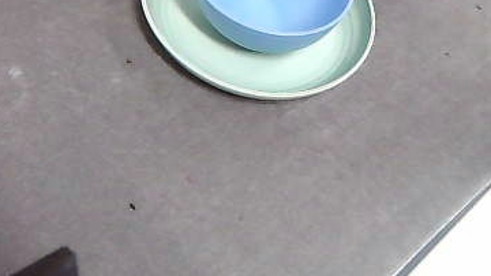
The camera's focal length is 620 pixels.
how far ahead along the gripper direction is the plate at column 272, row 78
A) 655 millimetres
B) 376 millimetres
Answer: B
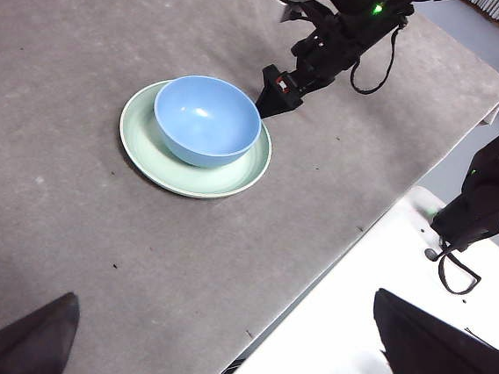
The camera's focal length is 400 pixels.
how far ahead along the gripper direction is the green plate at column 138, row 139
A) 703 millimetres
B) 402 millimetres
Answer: B
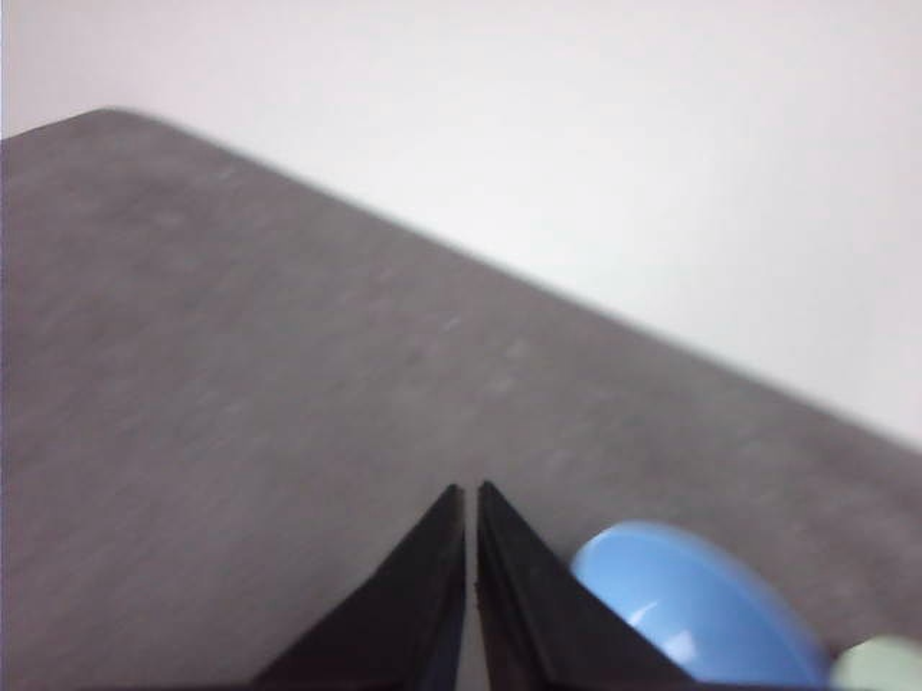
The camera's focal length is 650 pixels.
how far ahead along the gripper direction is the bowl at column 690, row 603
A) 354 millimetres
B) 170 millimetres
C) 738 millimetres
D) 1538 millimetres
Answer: B
